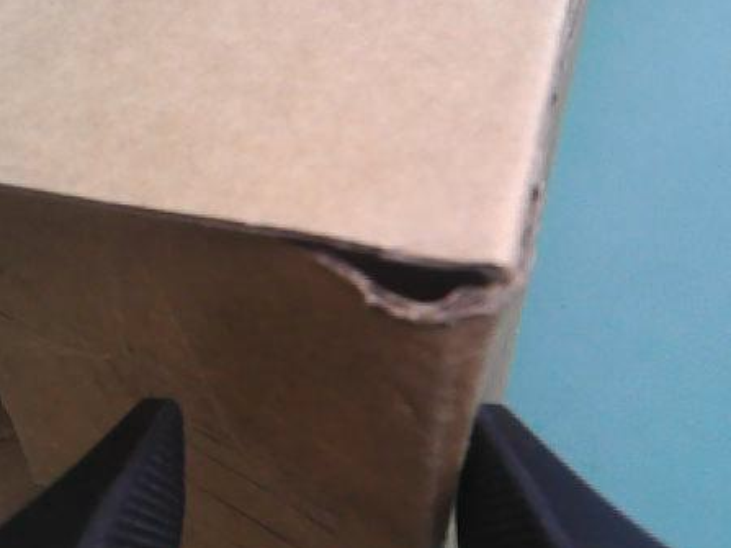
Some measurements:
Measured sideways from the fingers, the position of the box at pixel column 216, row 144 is 1.3 centimetres to the left.
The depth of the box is 10.4 centimetres.
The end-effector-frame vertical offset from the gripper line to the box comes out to 4.9 centimetres up.
